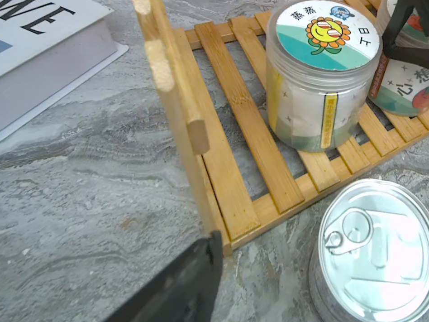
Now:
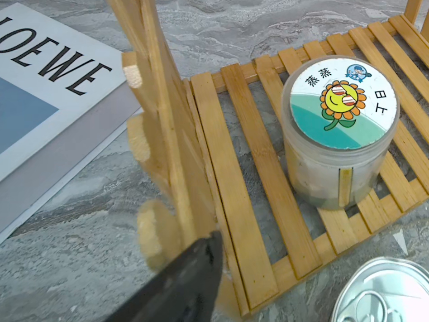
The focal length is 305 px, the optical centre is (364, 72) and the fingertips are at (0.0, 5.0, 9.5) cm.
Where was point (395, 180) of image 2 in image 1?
[374, 128]
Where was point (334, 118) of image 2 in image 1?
[320, 46]
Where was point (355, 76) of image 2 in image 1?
[339, 15]
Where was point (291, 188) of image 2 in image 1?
[272, 133]
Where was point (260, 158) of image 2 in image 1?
[238, 106]
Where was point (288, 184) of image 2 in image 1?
[268, 130]
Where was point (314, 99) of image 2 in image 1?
[300, 30]
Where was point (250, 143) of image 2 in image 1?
[227, 94]
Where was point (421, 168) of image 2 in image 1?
[398, 119]
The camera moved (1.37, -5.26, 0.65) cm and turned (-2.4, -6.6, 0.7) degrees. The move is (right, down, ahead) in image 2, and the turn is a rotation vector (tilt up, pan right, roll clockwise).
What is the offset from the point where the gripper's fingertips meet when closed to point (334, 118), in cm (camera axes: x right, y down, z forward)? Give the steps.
Same point in image 1: (320, 46)
Lens distortion: small
Without the rotation = (320, 46) rotated by (2.4, 6.6, -0.7) degrees = (355, 34)
Disparity in y = 34 − 118 = -84 px
Pixels from centre = 34 − 72 = -38 px
Depth = (focal length × move down − pixels from centre × move ahead) ÷ disparity = (305 × (-5.26) − (-38) × 0.65) ÷ (-84) = (-1604.3 − (-24.7)) ÷ (-84) = -1579.6 ÷ (-84) = 18.8 cm
Right of the camera = (x − centre x) × depth ÷ focal length = (334 − 364) × 18.8 ÷ 305 = -1.8 cm
Down from the camera = (y − centre y) × depth ÷ focal length = (118 − 72) × 18.8 ÷ 305 = 2.8 cm
Offset = (right, down, depth) − fingertips = (-1.8, 2.8, 18.8) − (0.0, 5.0, 9.5) = (-1.8, -2.2, 9.3) cm
Would closing now pinch that exact spot? no
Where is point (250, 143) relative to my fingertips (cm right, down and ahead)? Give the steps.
Same point in image 1: (227, 94)
Lens distortion: small
Without the rotation = (227, 94) rotated by (2.4, 6.6, -0.7) degrees = (268, 82)
Disparity in y = 82 − 143 = -61 px
Pixels from centre = 82 − 72 = 10 px
Depth = (focal length × move down − pixels from centre × move ahead) ÷ disparity = (305 × (-5.26) − 10 × 0.65) ÷ (-61) = (-1604.3 − 6.5) ÷ (-61) = -1610.8 ÷ (-61) = 26.4 cm
Right of the camera ≈ -9.9 cm
Down from the camera ≈ 5.7 cm
Offset = (right, down, depth) − fingertips = (-9.9, 5.7, 26.4) − (0.0, 5.0, 9.5) = (-9.9, 0.7, 16.9) cm
Would closing now pinch that exact spot? no
